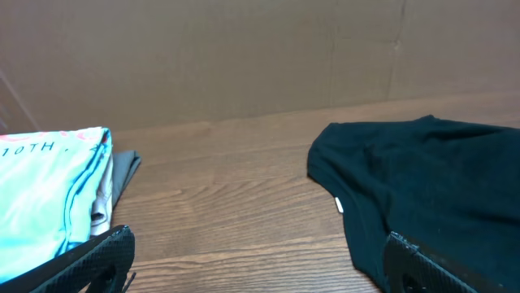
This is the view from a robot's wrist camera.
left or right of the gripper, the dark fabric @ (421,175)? right
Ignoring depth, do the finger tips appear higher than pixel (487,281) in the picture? yes
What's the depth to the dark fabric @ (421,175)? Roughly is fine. around 38 centimeters
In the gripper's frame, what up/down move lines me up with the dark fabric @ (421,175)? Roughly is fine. 13 centimeters down
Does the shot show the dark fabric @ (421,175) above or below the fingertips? above
